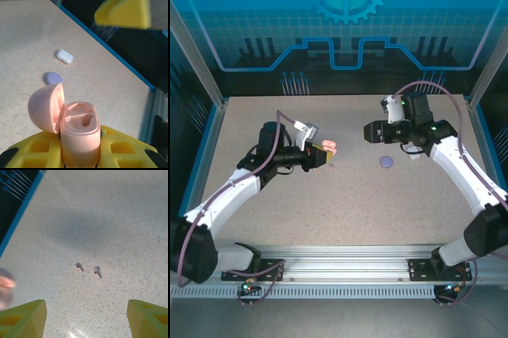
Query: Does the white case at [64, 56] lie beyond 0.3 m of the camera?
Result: Yes
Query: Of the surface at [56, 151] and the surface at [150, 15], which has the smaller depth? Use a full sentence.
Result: Out of the surface at [56, 151] and the surface at [150, 15], closest to the camera is the surface at [56, 151].
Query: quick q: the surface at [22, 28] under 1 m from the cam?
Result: Yes
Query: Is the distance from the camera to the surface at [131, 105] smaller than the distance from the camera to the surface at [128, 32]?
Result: Yes
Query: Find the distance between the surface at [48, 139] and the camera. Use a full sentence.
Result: The surface at [48, 139] appears at a camera distance of 0.070 m.
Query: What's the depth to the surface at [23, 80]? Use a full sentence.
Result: Seen from the camera, the surface at [23, 80] lies at a depth of 0.359 m.
